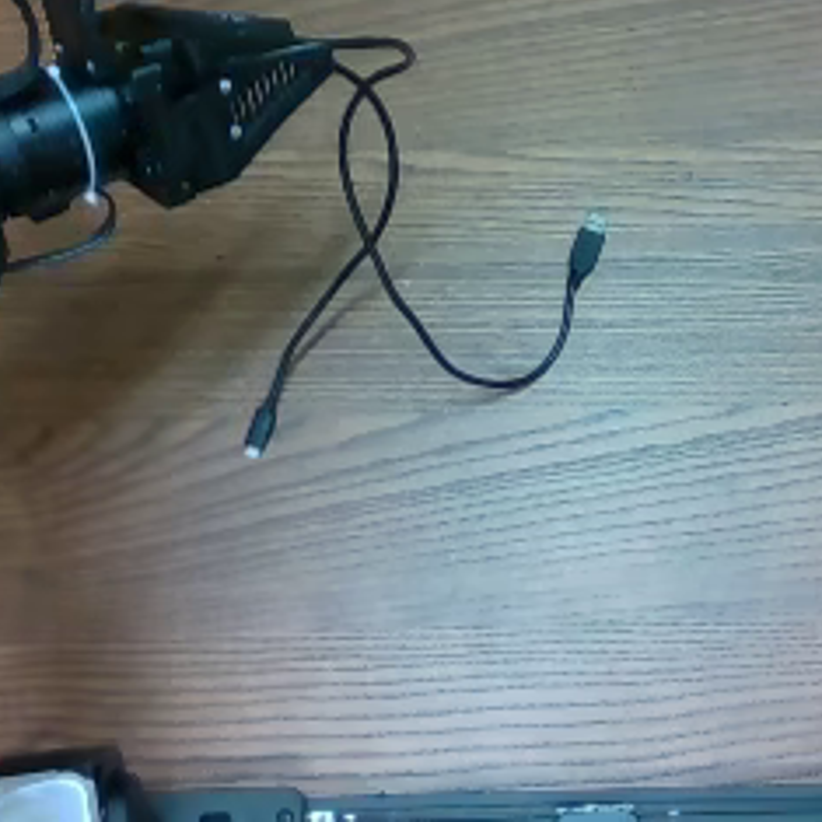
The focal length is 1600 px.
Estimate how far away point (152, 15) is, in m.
0.711
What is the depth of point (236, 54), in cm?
67.9
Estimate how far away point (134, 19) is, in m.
0.708
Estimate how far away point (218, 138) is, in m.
0.679
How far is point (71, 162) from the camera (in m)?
0.657
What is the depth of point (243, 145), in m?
0.688
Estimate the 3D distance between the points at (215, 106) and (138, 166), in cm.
4.1
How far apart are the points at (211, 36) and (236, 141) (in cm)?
4.7
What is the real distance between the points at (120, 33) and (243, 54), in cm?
5.2
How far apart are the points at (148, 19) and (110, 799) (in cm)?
34.2
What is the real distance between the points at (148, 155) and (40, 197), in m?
0.048
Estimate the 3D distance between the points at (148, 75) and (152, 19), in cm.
7.8
